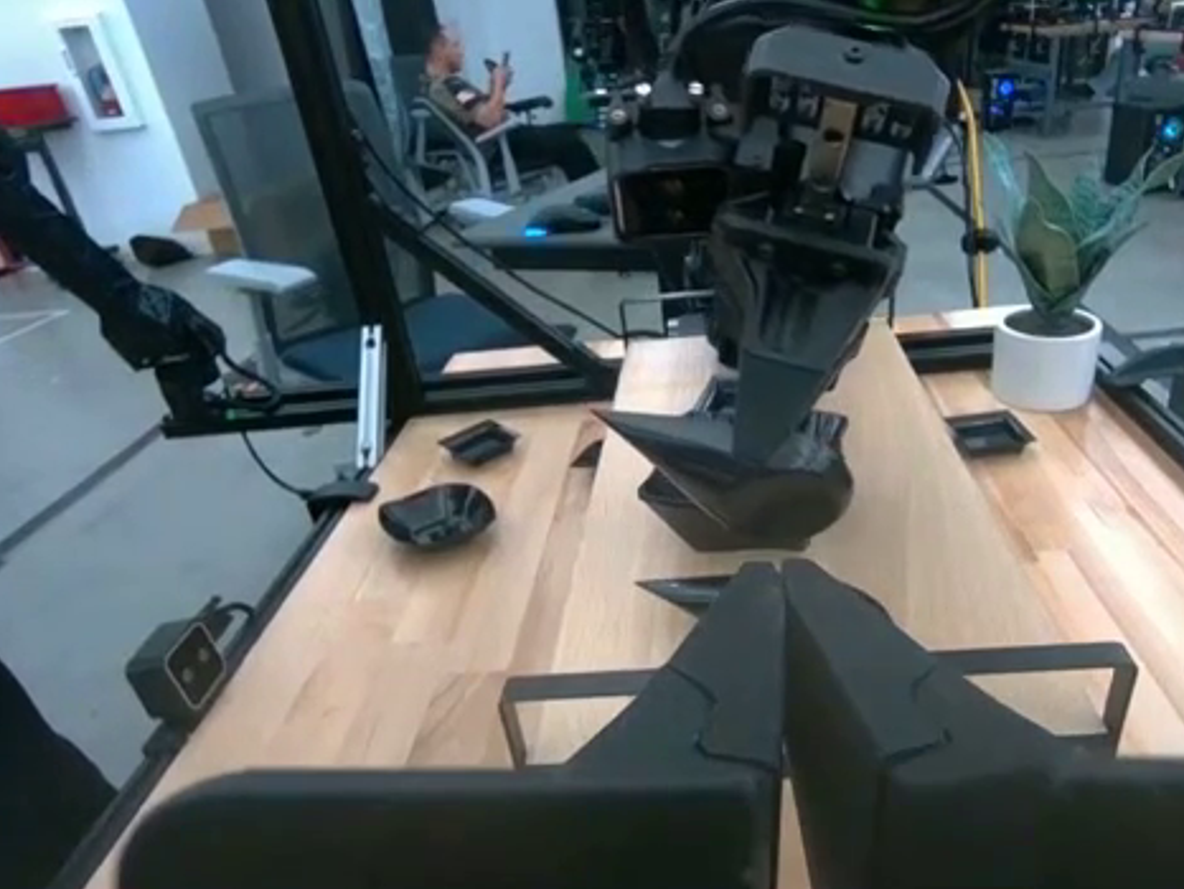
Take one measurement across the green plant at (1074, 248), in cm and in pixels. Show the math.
Actual span ≈ 14.4 cm
Edges: (1065, 334), (1082, 172)
Span in pixels = sqrt((1082 - 1065)^2 + (334 - 172)^2) = 163 px
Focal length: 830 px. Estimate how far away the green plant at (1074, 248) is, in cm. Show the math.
Distance from the camera = focal length * actual span / span in pixels = 830 * 14.4 / 163 = 73.3 cm
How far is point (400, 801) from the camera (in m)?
0.035
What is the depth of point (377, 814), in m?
0.035
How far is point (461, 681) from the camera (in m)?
0.534
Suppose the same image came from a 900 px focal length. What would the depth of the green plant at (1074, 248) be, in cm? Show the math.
Distance from the camera = focal length * actual span / span in pixels = 900 * 14.4 / 163 = 79.5 cm
